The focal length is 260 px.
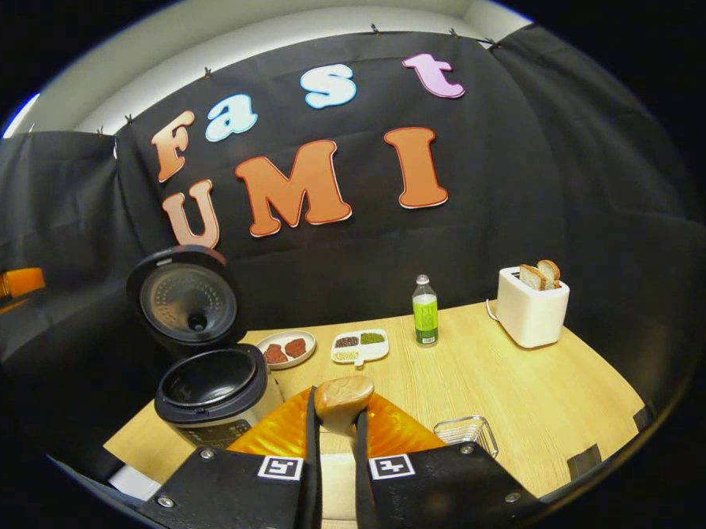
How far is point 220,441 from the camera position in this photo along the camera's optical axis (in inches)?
10.44

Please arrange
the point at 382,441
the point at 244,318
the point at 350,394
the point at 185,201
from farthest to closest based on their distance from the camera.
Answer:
the point at 185,201 > the point at 244,318 > the point at 350,394 > the point at 382,441

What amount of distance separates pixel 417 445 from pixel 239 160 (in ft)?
3.234

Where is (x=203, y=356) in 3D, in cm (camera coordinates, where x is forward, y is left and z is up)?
(43.0, 31.3, -21.9)

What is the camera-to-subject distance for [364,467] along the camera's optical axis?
0.061 meters

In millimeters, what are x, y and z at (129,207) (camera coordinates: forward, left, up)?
(859, 1101, 349)

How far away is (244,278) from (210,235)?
0.243 metres

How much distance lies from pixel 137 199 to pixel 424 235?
1322mm

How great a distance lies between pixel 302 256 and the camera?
861mm

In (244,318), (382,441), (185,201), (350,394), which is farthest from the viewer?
(185,201)

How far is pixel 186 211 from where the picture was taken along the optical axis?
33.63 inches

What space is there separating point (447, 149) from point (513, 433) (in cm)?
87.7

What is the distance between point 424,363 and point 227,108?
1.200 m

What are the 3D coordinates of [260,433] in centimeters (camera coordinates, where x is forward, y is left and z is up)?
(8.0, 3.8, -8.2)

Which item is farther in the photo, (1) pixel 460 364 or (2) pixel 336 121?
(2) pixel 336 121

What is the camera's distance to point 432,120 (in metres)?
0.703

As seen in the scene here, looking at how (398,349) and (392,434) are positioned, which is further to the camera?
(398,349)

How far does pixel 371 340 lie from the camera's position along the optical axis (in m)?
0.678

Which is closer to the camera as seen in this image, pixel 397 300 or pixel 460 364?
pixel 460 364

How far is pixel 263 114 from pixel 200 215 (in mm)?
512

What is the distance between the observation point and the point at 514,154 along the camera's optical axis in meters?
0.692

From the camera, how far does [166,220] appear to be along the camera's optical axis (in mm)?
912

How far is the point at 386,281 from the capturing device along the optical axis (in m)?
0.856
